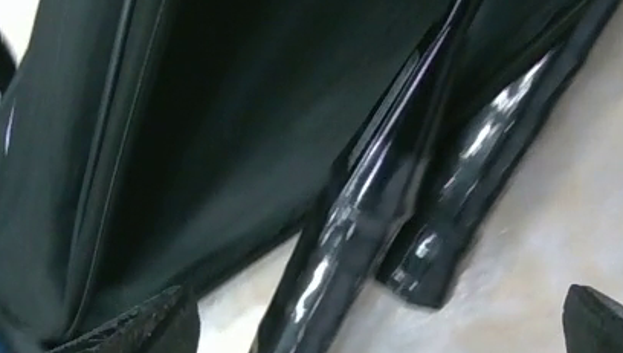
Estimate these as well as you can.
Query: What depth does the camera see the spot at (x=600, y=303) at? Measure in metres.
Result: around 0.125 metres
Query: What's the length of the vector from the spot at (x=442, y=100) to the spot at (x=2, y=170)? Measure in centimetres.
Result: around 18.8 centimetres
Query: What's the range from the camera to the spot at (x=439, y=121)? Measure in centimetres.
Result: around 17.4 centimetres
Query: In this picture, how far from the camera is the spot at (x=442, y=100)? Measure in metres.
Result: around 0.171 metres
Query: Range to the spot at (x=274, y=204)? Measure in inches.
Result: around 9.1 inches
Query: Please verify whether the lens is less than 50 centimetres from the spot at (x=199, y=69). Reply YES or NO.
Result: YES
